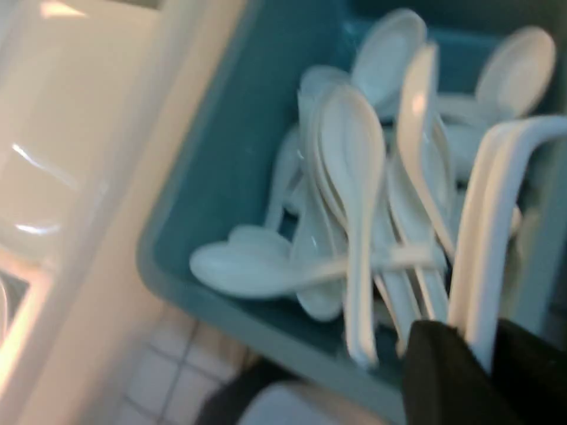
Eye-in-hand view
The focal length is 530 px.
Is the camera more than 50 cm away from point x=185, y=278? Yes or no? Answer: no
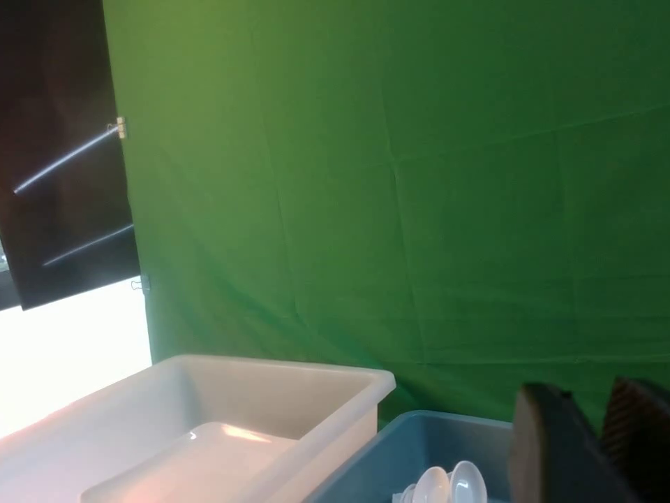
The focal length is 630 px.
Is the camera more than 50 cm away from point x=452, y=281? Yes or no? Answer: yes
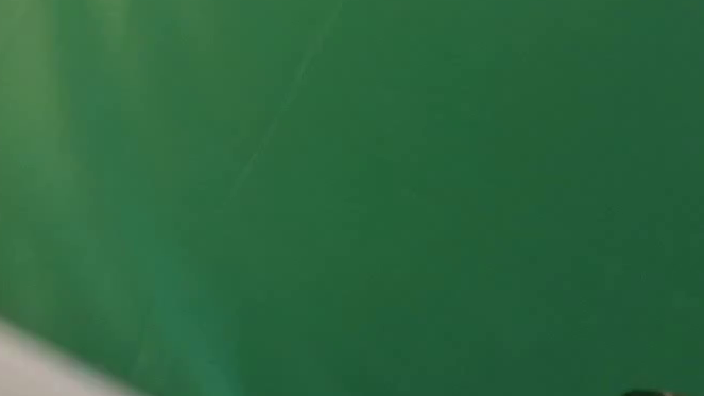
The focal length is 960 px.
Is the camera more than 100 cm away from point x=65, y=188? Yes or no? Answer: no
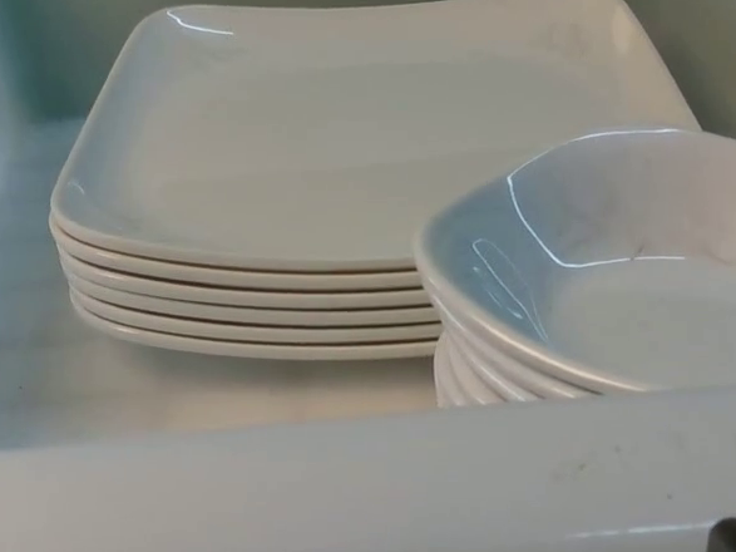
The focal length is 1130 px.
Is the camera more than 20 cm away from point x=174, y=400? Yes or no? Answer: yes
